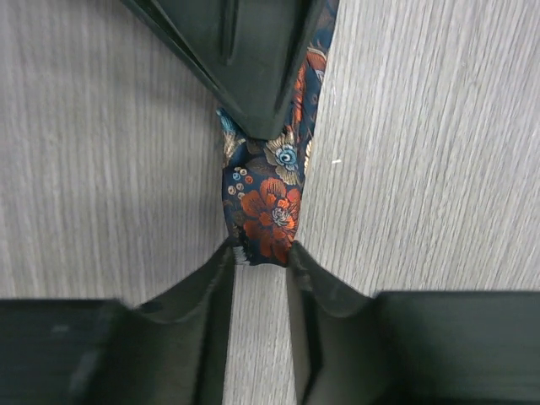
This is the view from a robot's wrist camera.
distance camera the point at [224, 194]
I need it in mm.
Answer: Approximately 127 millimeters.
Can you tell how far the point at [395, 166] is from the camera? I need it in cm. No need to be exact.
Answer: Approximately 16 centimeters.
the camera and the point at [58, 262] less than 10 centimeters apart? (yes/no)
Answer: No.
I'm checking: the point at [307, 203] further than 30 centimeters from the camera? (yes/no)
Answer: No.
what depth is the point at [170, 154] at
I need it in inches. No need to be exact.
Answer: Approximately 6 inches.
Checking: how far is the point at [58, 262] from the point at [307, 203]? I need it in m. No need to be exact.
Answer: Approximately 0.12 meters.
